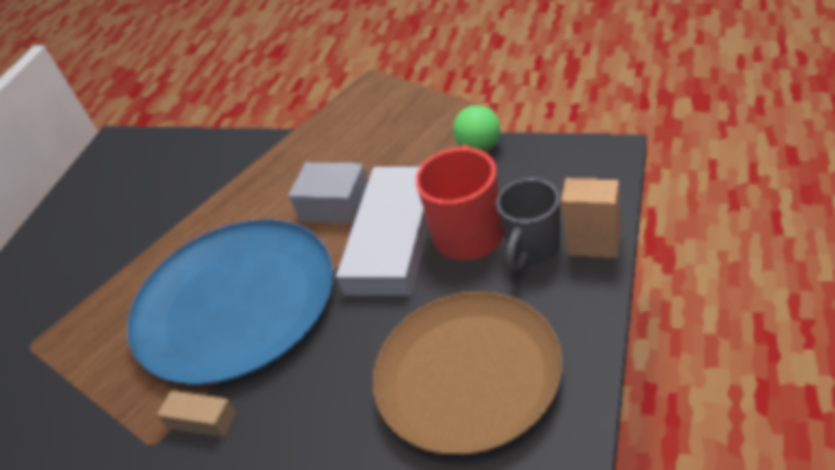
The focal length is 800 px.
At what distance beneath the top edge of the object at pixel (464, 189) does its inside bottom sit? 10 cm
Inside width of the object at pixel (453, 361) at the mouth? 20 cm
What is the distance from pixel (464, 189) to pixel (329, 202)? 18 cm
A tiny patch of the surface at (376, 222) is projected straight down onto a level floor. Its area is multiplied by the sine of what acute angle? 90°
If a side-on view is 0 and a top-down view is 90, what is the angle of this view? 44°
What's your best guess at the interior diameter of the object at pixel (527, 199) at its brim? 7 cm
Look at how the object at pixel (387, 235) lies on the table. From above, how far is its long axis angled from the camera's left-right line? 79°
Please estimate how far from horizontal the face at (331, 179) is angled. 0°
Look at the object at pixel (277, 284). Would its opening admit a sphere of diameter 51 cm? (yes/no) no
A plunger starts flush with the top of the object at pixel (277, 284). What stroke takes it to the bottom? 2 cm
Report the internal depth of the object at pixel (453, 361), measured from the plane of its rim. 2 cm
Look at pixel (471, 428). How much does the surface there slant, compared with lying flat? 0°
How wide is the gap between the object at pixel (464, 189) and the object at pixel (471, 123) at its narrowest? 5 cm
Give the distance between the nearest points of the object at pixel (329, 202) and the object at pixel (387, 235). 1 cm
